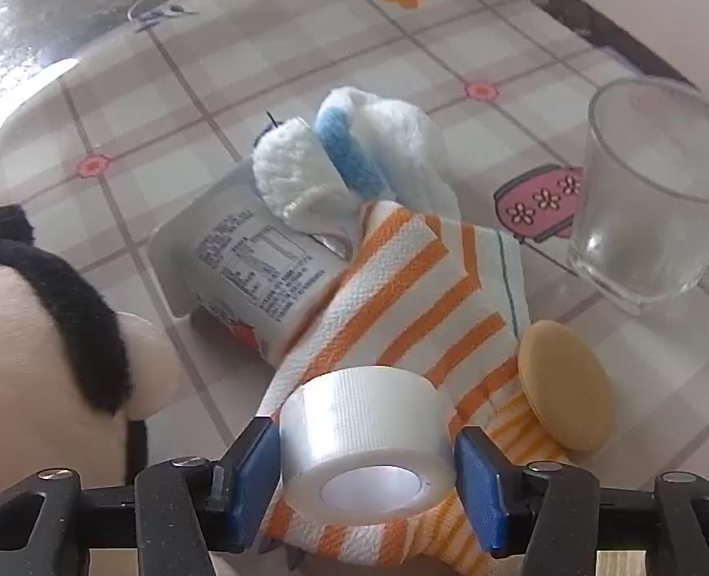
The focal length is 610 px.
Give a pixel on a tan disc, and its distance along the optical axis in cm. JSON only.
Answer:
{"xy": [566, 385], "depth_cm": 21.1}

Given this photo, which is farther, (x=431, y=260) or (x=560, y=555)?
(x=431, y=260)

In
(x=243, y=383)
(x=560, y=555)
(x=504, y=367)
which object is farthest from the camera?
(x=243, y=383)

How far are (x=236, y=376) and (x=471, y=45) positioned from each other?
0.268 m

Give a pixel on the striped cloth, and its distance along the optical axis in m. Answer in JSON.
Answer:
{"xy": [416, 296], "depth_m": 0.211}

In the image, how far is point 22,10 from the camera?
1.411 m

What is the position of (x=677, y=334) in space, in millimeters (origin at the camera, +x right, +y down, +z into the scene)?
(141, 20, 242)

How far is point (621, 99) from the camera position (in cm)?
22.8

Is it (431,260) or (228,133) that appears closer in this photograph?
(431,260)

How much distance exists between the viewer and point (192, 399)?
23.9cm

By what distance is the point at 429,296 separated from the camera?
21.2 centimetres

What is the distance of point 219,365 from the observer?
0.248 metres

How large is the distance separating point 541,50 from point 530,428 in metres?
0.276

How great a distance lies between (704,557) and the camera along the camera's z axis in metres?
0.066

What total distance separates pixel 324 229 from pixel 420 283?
0.042 metres

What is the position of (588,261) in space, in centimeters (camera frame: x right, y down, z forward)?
(10.1, -1.2, 25.1)

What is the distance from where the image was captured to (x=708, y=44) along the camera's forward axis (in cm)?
45.8

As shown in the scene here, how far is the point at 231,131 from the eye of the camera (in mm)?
338

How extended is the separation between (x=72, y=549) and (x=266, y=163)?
173mm
